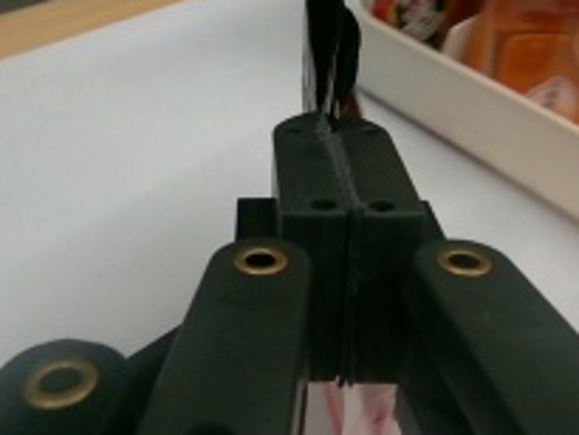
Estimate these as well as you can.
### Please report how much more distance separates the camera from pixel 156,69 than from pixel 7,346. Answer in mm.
132 millimetres.

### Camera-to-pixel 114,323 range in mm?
234 millimetres.

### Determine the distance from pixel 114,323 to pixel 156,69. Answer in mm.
173 millimetres.

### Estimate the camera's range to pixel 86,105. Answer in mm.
319 millimetres.

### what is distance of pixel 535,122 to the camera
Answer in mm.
290 millimetres.

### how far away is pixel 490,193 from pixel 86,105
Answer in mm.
216 millimetres.

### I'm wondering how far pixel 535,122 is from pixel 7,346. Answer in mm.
246 millimetres.

